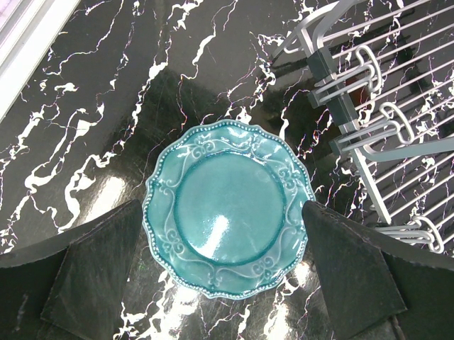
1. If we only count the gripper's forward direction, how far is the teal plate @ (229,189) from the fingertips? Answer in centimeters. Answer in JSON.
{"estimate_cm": 12.2}
